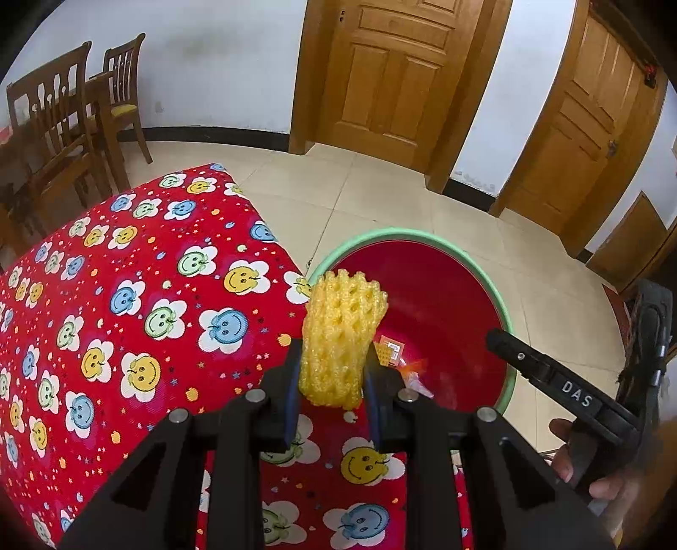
Is the point at column 199, row 145 or the point at column 506, row 108 the nearer one?

The nearer one is the point at column 506, row 108.

Is the point at column 465, row 279 or the point at column 315, row 348 the nearer one?

The nearer one is the point at column 315, row 348.

Is the point at column 310, row 383 or the point at column 415, row 246 the nearer one?

The nearer one is the point at column 310, row 383.

What's the as-the-crow-flies distance from the point at column 310, row 383 to the point at column 415, row 246? Roughly is fine.

Approximately 10 inches.

If you stretched a string from the point at column 506, row 108 straight to the point at column 153, row 222, how long would it be? Roughly is fine.

Approximately 60 inches.

I want to know how far the point at column 153, row 222 is from the camera. Roughly is fine.

Roughly 9 inches from the viewpoint.

